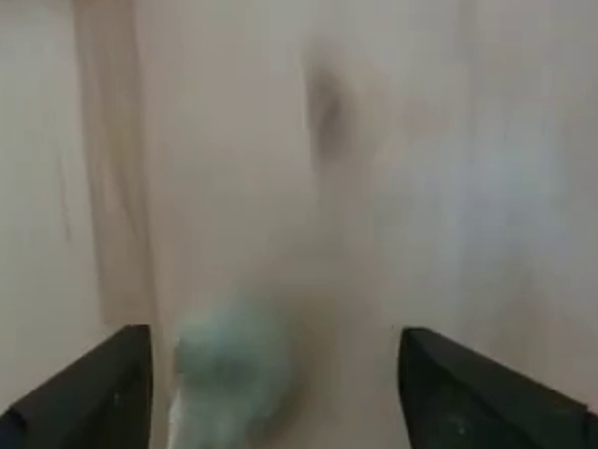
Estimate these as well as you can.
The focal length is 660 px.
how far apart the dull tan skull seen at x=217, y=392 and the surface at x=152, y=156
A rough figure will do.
5 cm
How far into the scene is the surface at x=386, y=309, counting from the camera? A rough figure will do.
12 cm
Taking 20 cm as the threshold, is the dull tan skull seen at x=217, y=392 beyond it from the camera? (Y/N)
N
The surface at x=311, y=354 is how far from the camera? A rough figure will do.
12 cm
